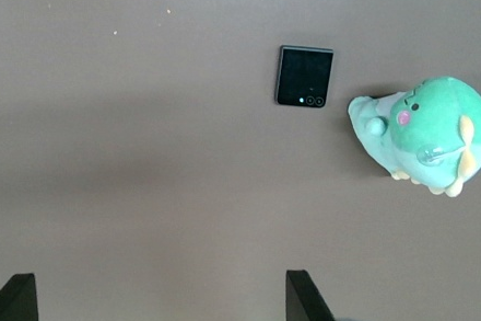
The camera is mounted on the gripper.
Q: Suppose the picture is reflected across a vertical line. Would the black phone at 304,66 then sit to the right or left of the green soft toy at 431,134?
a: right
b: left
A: a
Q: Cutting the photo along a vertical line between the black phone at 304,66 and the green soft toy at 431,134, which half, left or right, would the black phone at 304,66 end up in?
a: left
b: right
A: a
